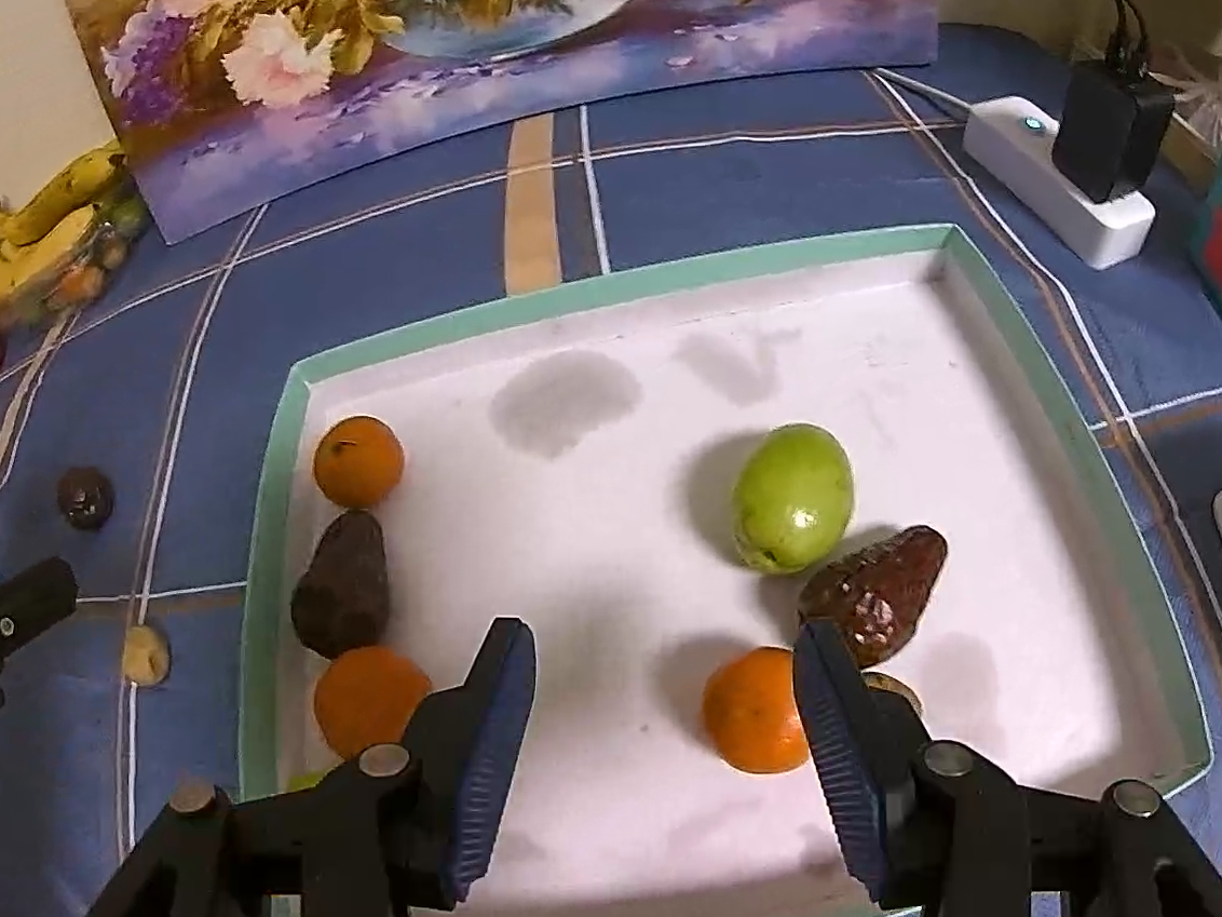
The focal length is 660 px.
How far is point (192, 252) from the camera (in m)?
0.369
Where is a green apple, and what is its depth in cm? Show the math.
Position in the image: (797, 485)
Endpoints: (793, 423), (793, 571)
Apparent size = 571 - 423 = 148 px
Real size ≈ 4.5 cm
Depth = focal length × real size / apparent size = 660 × 4.5 / 148 = 20.1 cm
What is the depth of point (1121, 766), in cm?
15.7
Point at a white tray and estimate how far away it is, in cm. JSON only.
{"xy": [581, 427], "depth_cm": 24.6}
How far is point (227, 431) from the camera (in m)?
0.272
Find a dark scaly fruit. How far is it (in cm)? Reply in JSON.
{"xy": [874, 592], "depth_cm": 17.2}
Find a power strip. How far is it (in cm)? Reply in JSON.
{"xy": [1013, 134], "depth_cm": 28.4}
